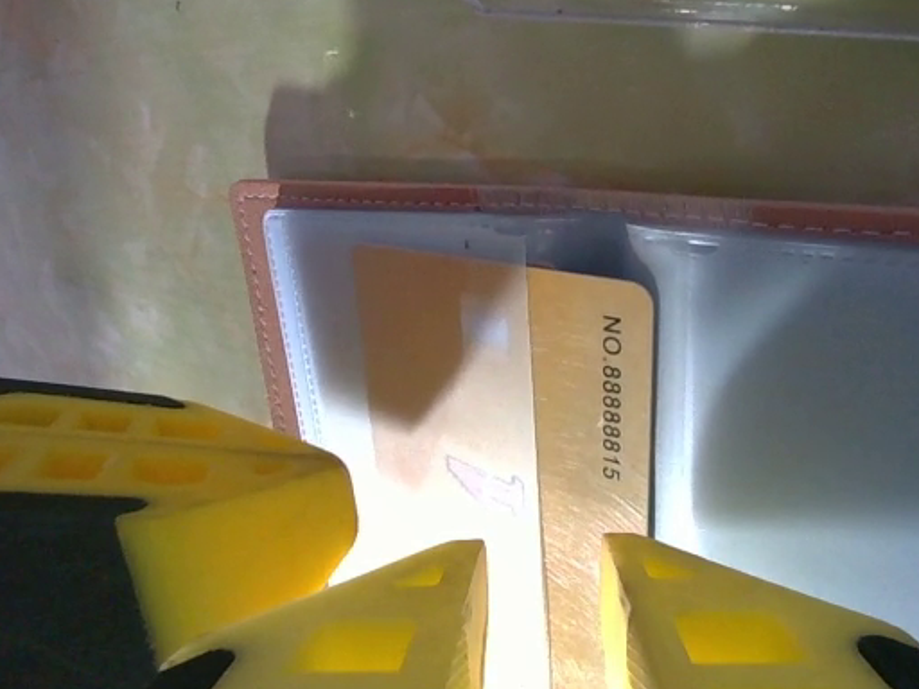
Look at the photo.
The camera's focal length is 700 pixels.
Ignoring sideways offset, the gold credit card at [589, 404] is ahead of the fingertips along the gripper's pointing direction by 0.02 m.
